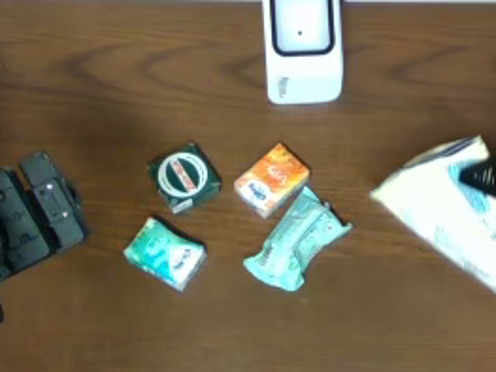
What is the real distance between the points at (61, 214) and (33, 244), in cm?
3.0
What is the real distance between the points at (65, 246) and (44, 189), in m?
0.041
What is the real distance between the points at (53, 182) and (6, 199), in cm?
3.4
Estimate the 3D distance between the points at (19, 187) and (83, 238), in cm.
5.4
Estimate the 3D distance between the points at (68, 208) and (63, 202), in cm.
0.5
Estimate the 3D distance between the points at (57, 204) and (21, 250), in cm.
4.0
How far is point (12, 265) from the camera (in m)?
0.584
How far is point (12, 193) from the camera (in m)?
0.570
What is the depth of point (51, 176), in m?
0.591
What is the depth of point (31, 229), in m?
0.575
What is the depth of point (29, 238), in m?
0.577
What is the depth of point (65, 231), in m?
0.594
